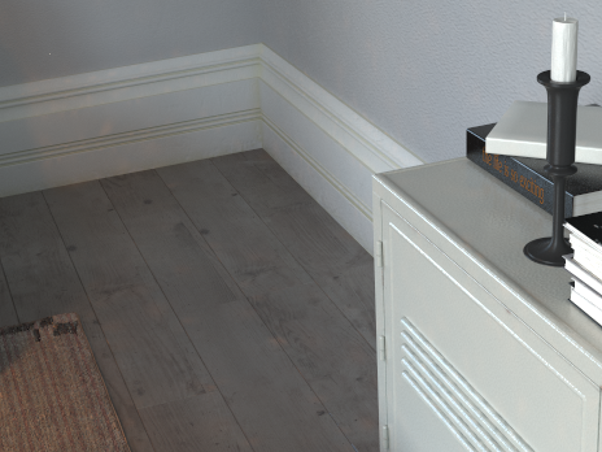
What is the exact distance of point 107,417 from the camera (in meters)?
2.49

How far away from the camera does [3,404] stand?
2550 millimetres

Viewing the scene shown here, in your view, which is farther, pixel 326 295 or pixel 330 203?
pixel 330 203

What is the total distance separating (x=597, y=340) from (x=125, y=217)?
2317 millimetres

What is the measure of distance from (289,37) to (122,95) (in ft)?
1.89

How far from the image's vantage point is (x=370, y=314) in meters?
2.86

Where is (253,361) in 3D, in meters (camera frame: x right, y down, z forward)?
(-0.11, 0.31, 2.69)

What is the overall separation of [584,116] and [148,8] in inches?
85.5

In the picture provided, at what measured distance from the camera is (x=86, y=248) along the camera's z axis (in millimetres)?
3264

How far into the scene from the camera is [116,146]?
371 centimetres

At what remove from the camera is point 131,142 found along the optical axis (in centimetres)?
373

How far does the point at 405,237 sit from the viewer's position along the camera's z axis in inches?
65.3

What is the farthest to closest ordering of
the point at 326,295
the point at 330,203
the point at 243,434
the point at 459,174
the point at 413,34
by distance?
the point at 330,203 > the point at 326,295 > the point at 413,34 > the point at 243,434 > the point at 459,174

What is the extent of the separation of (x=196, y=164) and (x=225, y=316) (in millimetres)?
1019

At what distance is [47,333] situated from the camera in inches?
111

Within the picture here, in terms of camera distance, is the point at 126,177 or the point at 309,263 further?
the point at 126,177

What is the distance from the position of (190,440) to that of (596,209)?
1.18 meters

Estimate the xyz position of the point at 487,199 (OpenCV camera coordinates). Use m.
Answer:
(0.26, -0.04, 1.63)

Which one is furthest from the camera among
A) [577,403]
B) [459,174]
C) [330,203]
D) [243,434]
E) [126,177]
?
[126,177]

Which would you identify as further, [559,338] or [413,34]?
[413,34]

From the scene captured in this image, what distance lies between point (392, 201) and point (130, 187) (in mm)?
2083

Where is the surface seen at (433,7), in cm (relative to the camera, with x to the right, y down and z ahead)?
(29, -49, 259)

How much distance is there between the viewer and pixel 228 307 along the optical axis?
9.60 feet
